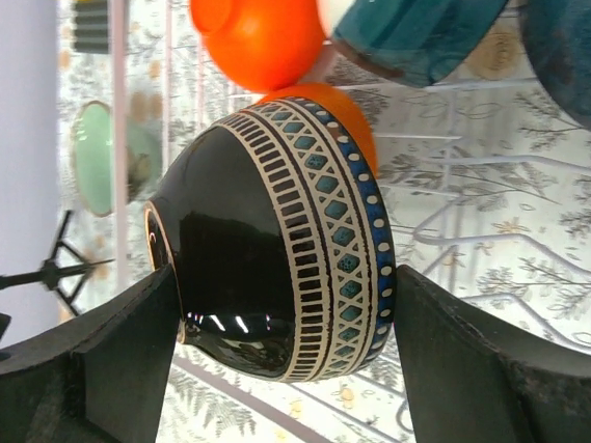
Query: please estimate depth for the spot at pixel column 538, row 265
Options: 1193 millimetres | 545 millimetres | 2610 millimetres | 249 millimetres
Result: 249 millimetres
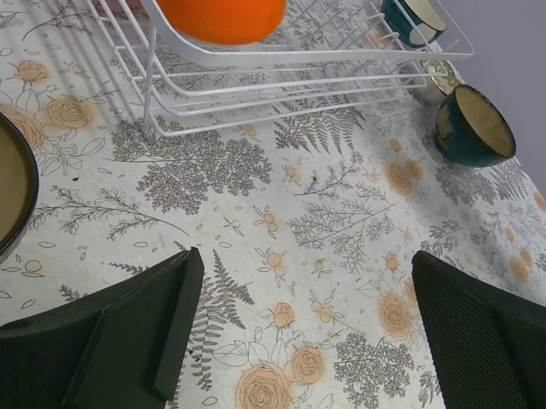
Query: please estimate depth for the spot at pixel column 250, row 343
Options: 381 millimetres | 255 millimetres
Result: 255 millimetres
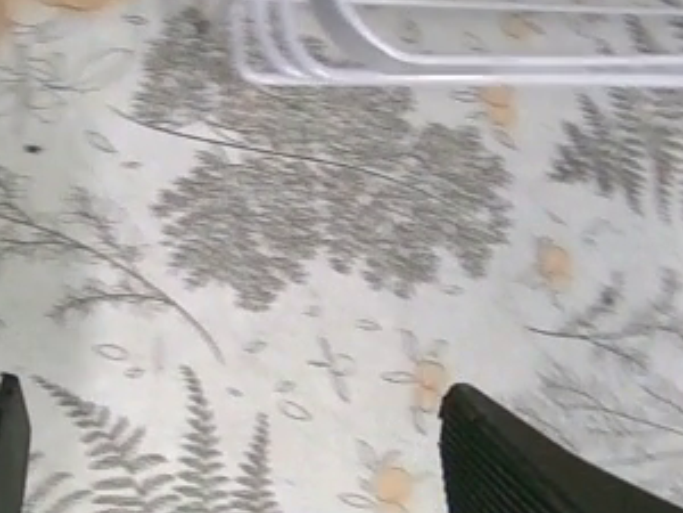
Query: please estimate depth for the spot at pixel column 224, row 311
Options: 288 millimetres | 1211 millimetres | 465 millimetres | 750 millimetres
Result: 288 millimetres
